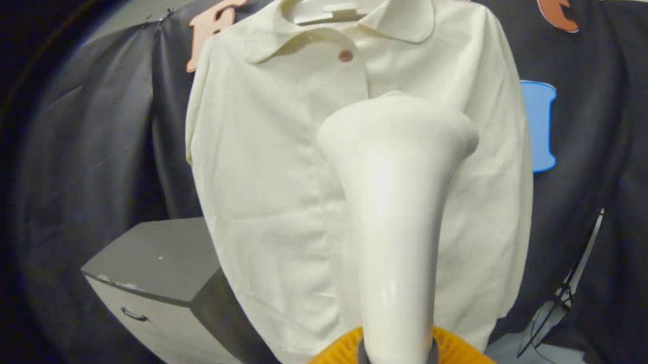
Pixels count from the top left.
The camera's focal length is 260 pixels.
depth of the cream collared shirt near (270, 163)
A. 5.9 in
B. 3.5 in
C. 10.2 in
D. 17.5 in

C

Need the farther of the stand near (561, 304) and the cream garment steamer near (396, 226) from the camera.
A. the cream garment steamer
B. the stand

B

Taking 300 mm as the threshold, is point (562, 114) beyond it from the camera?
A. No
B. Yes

B

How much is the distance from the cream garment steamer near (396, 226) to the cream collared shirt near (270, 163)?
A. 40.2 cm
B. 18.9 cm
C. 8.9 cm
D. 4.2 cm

B

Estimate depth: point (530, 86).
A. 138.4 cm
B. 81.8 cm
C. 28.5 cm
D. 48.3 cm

D

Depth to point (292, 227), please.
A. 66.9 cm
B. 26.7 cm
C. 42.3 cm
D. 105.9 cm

B

